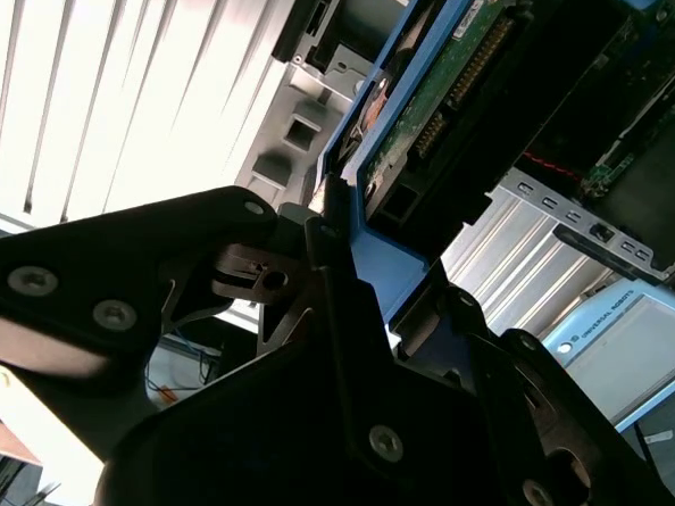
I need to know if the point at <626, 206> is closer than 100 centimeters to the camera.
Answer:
yes
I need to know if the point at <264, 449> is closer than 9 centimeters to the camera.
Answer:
yes
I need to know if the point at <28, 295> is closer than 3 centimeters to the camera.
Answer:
no
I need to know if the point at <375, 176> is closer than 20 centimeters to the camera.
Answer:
yes
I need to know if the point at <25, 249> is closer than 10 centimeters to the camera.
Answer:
yes
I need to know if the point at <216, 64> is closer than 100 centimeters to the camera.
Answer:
yes
